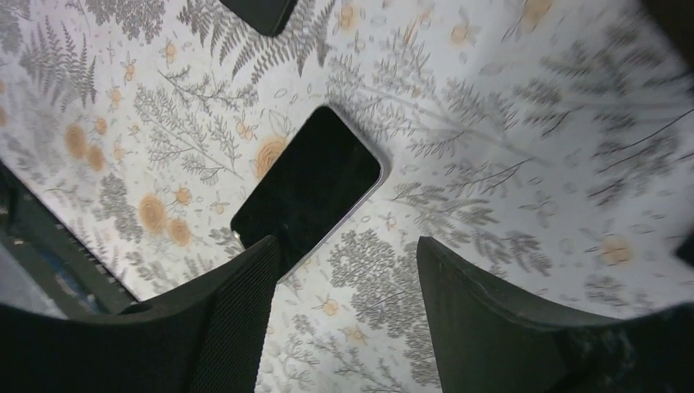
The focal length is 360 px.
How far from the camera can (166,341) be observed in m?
0.061

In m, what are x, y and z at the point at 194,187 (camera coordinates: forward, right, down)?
(0.331, -0.146, -0.012)

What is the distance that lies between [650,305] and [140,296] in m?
0.454

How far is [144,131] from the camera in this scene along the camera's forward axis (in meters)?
0.350

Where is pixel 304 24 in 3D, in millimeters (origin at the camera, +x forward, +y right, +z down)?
(255, -33, -128)

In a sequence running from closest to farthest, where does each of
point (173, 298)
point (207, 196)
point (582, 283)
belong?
point (173, 298) → point (582, 283) → point (207, 196)

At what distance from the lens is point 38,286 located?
19.53 inches

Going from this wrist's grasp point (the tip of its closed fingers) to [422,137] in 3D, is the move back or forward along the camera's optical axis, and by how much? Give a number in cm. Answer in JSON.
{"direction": "forward", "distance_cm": 8.1}

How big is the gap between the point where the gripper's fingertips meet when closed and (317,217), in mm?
118

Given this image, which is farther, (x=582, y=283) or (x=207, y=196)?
(x=207, y=196)

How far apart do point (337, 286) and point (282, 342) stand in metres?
0.084

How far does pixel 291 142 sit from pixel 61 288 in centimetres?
42.8

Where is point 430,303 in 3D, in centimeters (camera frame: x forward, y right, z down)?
(12.9, 2.9, 3.8)

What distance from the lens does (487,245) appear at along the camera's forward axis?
223 mm

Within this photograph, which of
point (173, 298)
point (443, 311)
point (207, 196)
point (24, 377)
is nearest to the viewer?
point (24, 377)

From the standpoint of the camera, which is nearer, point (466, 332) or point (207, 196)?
point (466, 332)

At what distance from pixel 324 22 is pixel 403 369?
0.849 feet

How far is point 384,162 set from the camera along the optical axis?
0.245m

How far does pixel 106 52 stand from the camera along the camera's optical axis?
0.357 metres

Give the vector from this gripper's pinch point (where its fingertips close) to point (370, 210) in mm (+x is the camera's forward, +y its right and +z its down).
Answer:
(106, 15, -11)

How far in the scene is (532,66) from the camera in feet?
0.648

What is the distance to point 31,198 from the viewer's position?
1.549 feet

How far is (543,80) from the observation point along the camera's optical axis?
19.6cm

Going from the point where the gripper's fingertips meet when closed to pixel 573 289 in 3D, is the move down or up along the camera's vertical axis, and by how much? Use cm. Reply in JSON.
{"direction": "down", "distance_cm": 3.4}

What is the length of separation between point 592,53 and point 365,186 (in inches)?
5.81

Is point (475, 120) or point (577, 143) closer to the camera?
point (577, 143)

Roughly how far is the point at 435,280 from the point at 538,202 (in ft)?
0.396
